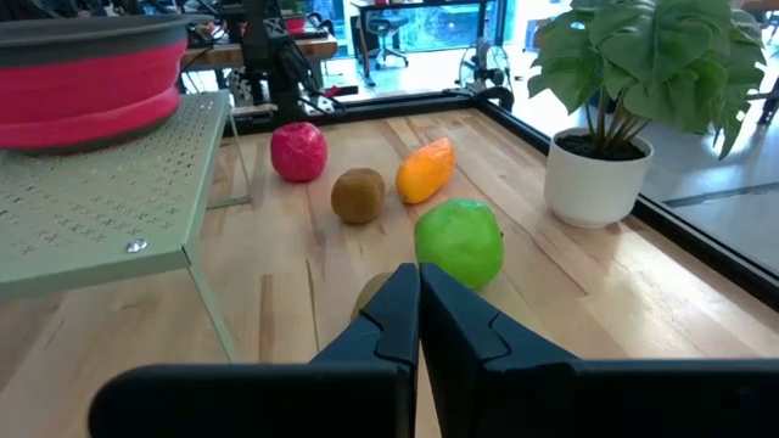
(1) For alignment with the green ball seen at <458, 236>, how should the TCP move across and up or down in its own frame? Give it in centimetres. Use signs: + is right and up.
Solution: (4.5, -6.8)
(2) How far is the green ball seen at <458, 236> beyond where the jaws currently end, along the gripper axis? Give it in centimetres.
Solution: 18.9
